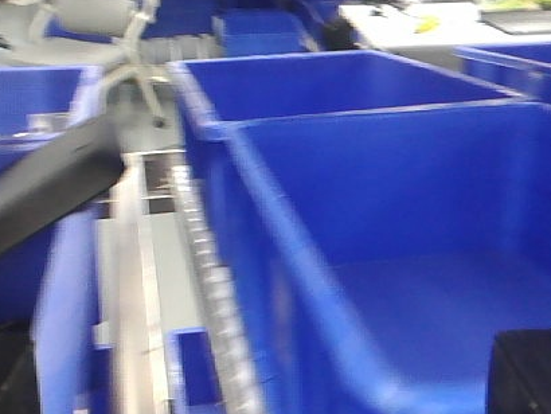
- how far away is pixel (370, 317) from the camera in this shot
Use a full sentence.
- By my estimate, pixel (370, 317) is 60.9 cm from the camera.
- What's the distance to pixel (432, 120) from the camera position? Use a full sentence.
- Seen from the camera, pixel (432, 120) lies at a depth of 64.1 cm.
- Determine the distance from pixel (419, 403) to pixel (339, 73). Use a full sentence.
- A straight line from pixel (419, 403) to pixel (339, 73) would be 82.8 cm long.
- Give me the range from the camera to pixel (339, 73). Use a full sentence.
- In camera coordinates, pixel (339, 73) has a depth of 102.8 cm.
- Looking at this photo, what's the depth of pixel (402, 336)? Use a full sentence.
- The estimated depth of pixel (402, 336) from the camera is 58.9 cm.
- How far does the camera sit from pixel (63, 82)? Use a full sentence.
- The range from the camera to pixel (63, 82) is 90.0 cm.
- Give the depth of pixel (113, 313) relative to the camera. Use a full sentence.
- The z-distance from the camera to pixel (113, 313) is 59.6 cm.
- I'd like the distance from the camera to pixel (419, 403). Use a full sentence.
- The camera is separated from pixel (419, 403) by 25.0 cm.
